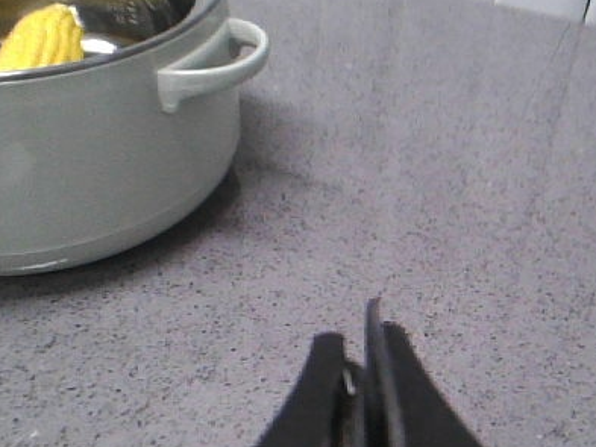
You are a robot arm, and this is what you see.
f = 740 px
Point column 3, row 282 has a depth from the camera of 0.431 meters.
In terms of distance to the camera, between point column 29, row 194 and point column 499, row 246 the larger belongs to point column 499, row 246.
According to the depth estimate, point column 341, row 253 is 0.454 meters from the camera.
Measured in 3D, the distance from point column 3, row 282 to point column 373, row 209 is 0.224 meters.
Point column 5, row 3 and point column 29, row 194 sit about 0.210 meters from each other.
